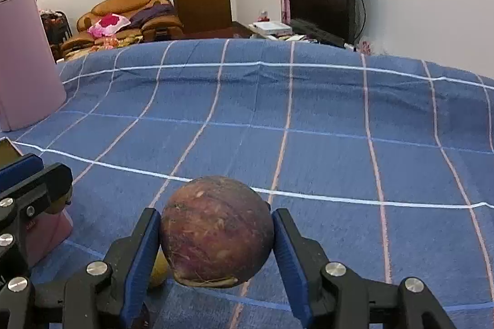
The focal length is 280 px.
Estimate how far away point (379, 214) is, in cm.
17.7
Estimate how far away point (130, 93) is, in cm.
38.2
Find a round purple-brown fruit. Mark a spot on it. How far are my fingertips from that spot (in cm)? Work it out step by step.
Where the fingertips would meet: pixel (216, 219), depth ≈ 12.9 cm
Round purple-brown fruit: pixel (216, 236), depth ≈ 9.5 cm
Forward = object depth − fingertip depth = 9.5 − 12.9 = -3.4 cm
Right of the fingertips ≈ 0.0 cm
Down from the fingertips ≈ -0.3 cm
Total distance = √(forward² + right² + down²) = √((-3.4)² + 0.0² + (-0.3)²) = 3.4 cm
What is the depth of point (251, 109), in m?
0.313
